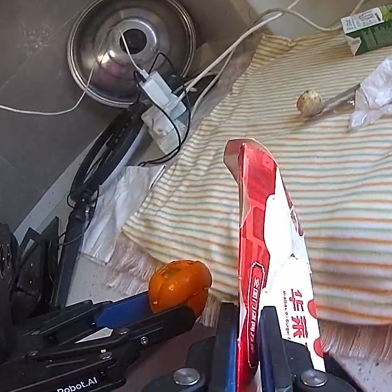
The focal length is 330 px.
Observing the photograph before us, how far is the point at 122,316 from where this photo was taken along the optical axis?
233mm

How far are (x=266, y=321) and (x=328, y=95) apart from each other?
1.149ft

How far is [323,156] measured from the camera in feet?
1.01

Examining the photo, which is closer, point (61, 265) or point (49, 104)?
point (61, 265)

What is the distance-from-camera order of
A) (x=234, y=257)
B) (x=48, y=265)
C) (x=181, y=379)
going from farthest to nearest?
(x=48, y=265), (x=234, y=257), (x=181, y=379)

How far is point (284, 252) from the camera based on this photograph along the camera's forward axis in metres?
0.14

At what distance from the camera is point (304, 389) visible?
0.215 ft

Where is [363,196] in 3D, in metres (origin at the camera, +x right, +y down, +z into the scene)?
(0.128, -0.001, 0.231)

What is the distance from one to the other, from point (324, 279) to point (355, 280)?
0.03 metres

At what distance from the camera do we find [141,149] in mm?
622

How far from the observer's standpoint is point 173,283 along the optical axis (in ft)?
0.69

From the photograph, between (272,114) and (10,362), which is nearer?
(10,362)

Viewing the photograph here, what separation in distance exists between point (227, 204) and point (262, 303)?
234mm

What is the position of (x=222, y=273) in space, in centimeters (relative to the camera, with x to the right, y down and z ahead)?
(2.4, 7.2, 30.2)

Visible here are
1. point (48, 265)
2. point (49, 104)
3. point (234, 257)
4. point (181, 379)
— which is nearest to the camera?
point (181, 379)

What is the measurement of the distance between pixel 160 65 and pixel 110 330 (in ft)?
2.05

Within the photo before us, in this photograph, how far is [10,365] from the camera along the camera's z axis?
0.15 meters

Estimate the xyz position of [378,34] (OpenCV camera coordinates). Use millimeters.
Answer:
(239, -230, 363)

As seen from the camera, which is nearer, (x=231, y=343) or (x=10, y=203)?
(x=231, y=343)

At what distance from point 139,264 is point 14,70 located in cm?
59.8

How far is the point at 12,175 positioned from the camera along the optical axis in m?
0.76

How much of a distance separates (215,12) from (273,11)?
200 millimetres

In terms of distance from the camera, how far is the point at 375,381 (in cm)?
16.0
